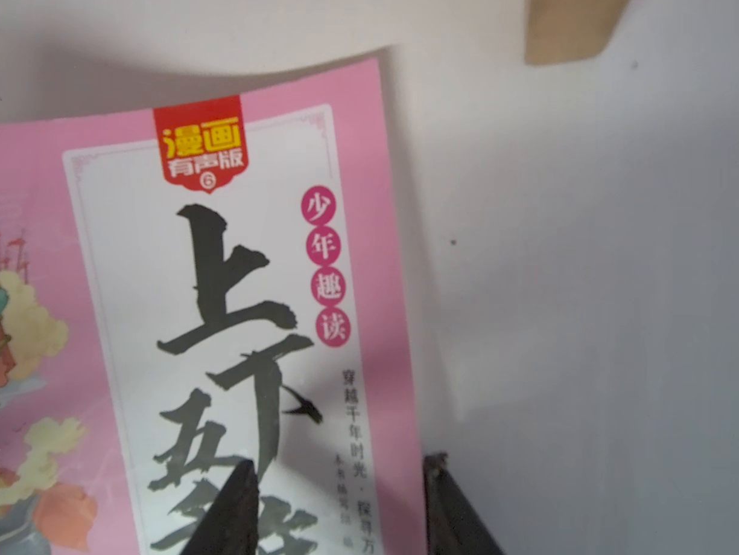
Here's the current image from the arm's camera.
Prompt: How far are you from the pink cartoon book @ column 17, row 337? Measure from the fingertips. Reply in plain English.
Response: The fingertips are 0.090 metres from the pink cartoon book @ column 17, row 337.

